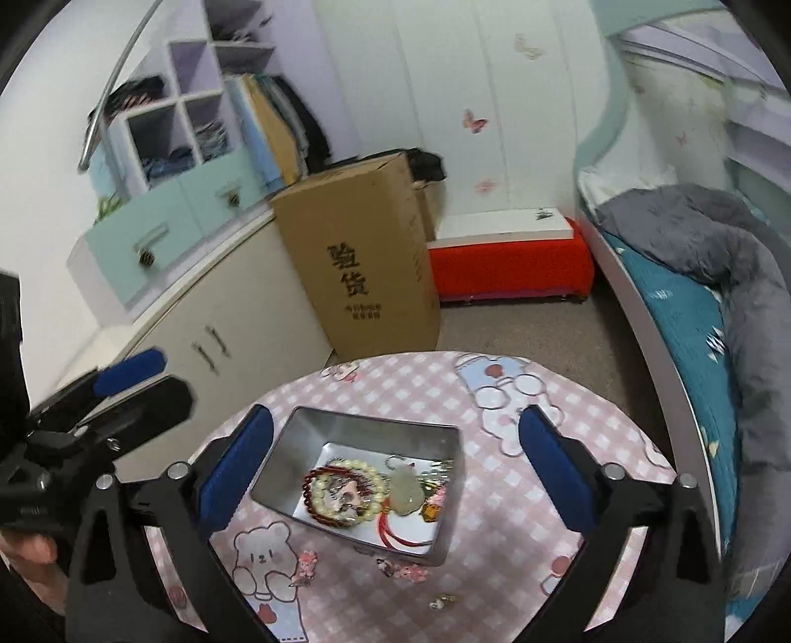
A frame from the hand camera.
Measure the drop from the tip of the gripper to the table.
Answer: 14.4cm
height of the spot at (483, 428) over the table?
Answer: 0.0cm
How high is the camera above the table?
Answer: 25.0cm
